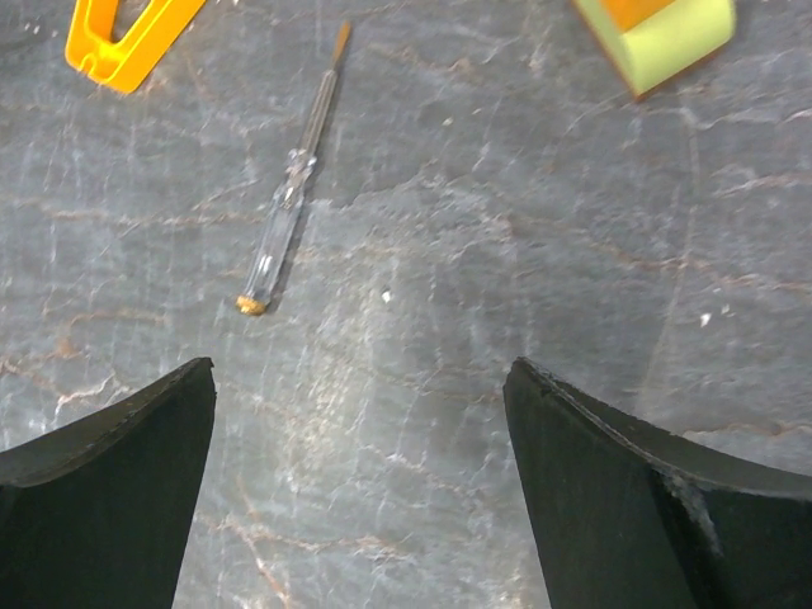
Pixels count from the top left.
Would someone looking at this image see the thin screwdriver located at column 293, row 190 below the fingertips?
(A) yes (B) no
(B) no
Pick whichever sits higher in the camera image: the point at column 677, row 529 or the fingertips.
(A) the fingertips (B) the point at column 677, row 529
(A) the fingertips
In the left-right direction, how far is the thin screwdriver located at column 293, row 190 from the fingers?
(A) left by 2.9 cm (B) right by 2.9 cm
(A) left by 2.9 cm
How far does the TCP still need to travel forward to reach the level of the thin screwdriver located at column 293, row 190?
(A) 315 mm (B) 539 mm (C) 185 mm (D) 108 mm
(D) 108 mm
